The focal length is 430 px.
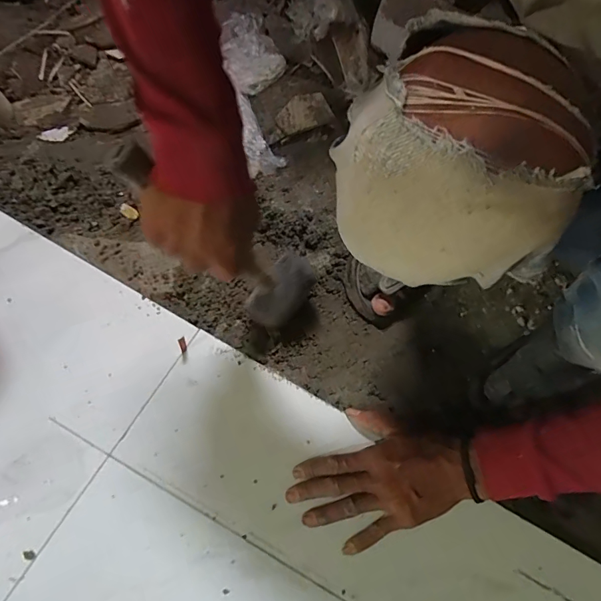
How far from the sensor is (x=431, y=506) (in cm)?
41.4

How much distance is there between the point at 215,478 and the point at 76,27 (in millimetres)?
896

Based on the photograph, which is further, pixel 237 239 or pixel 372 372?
pixel 372 372

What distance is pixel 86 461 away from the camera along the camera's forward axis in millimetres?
489

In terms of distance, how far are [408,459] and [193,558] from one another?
0.789ft

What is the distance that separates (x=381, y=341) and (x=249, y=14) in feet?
2.252

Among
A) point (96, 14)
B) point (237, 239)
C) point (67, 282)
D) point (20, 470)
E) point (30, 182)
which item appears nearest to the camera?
point (237, 239)

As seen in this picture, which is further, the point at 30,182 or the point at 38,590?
the point at 30,182

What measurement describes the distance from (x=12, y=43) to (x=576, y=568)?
1212 millimetres

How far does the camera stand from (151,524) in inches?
18.17

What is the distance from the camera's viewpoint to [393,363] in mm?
547

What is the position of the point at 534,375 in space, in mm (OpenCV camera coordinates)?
(277, 88, 477)

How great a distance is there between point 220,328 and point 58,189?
0.329 meters

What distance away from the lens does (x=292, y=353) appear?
20.83 inches

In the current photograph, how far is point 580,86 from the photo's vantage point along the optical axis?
18.3 centimetres

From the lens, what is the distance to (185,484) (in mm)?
473

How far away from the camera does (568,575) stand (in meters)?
0.415

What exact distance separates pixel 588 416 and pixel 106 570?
49.0 centimetres

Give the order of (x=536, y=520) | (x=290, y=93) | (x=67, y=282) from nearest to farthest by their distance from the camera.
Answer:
(x=536, y=520) → (x=67, y=282) → (x=290, y=93)

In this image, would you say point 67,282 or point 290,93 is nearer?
point 67,282

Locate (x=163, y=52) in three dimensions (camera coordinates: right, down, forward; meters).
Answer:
(-0.080, -0.149, 0.263)

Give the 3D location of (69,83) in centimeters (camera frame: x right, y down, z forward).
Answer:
(-41.8, -39.9, 82.1)

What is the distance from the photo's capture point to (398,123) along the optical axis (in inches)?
6.86
